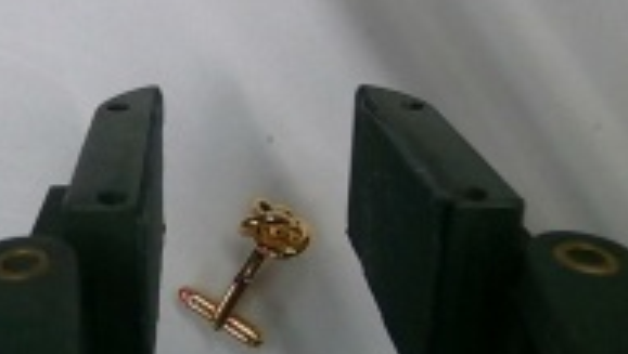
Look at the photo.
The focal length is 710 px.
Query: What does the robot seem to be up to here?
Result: Picking up a cufflink
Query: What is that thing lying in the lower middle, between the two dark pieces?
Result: It is a gold-coloured cufflink.
Query: How much distance separates the camera from point (8, 144)?
Result: Approx. 13.6 cm.
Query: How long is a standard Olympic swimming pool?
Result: An Olympic swimming pool is 50 metres long.
Query: Estimate the camera's range to the toggle bar near (232, 329).
Result: Approx. 13.2 cm.
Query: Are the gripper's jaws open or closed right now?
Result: The gripper's jaws are open.
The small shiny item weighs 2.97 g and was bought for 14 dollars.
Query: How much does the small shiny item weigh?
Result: It weighs 2.97 g.
